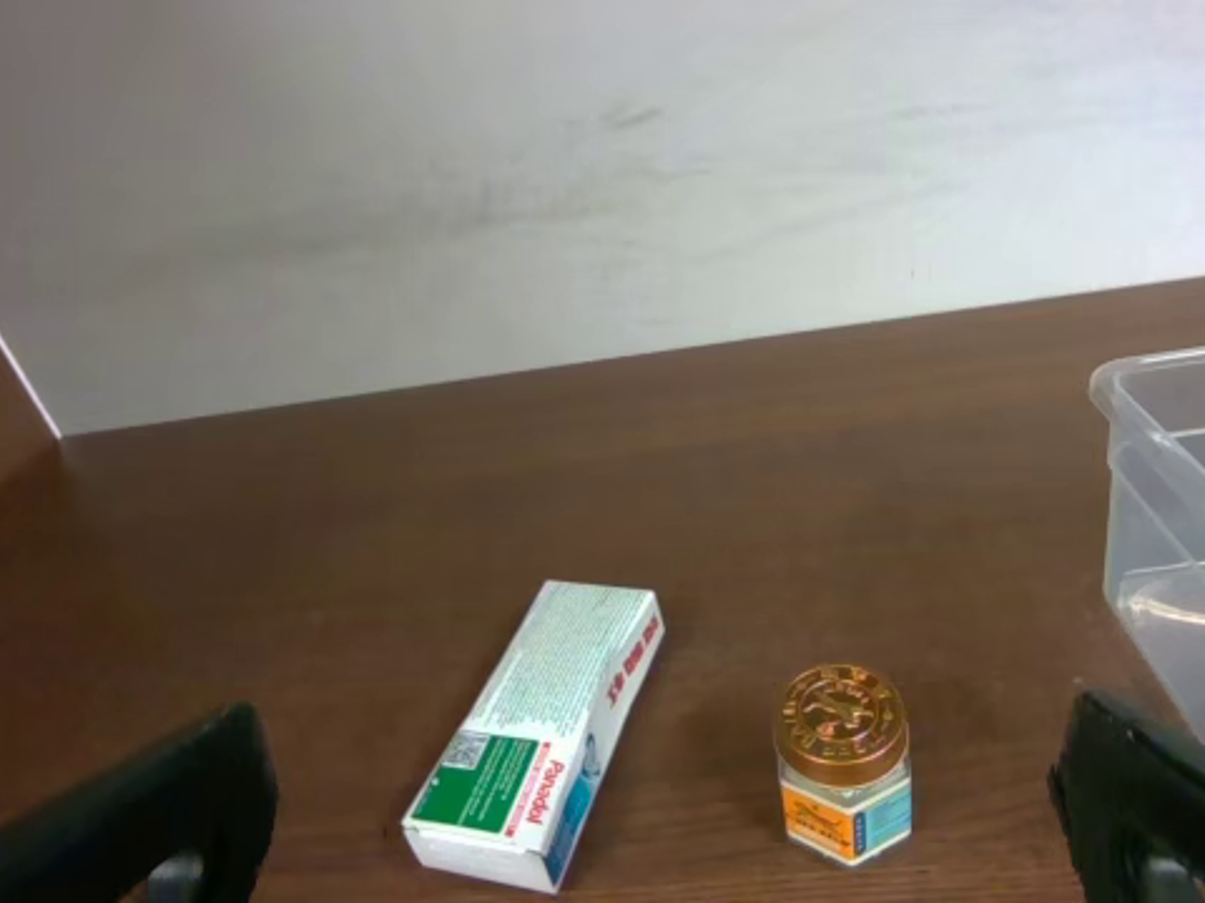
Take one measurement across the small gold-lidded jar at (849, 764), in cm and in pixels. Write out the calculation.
Real size ≈ 3.7 cm
Endpoints: (778, 768), (906, 761)
Size in pixels = √((906 − 778)² + (768 − 761)²) = 128 px
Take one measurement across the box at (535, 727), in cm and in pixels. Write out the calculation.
Real size ≈ 5.3 cm
Endpoints: (474, 702), (611, 759)
Size in pixels = √((611 − 474)² + (759 − 702)²) = 148 px
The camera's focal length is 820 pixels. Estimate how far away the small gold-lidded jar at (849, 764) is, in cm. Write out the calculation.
Distance from the camera = focal length × real size / size in pixels = 820 × 3.7 / 128 = 23.7 cm
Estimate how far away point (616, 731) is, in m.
0.30
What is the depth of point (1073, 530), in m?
0.37
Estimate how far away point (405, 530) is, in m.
0.46
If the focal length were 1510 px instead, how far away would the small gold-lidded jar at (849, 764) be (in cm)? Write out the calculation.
Distance from the camera = focal length × real size / size in pixels = 1510 × 3.7 / 128 = 43.6 cm
